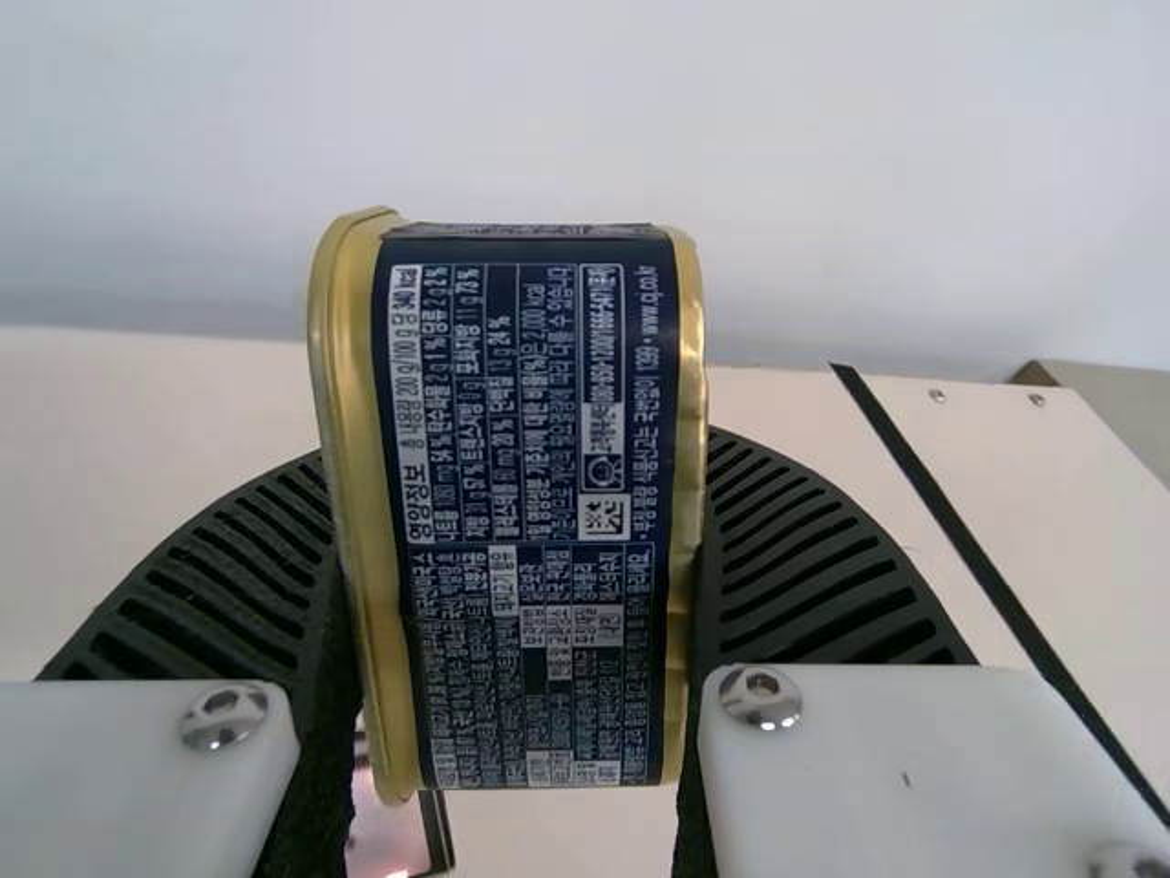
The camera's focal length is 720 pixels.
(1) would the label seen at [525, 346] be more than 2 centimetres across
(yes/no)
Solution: Yes.
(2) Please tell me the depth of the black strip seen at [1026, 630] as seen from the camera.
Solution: Its depth is about 0.432 metres.
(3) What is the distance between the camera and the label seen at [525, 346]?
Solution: 0.086 metres, roughly.
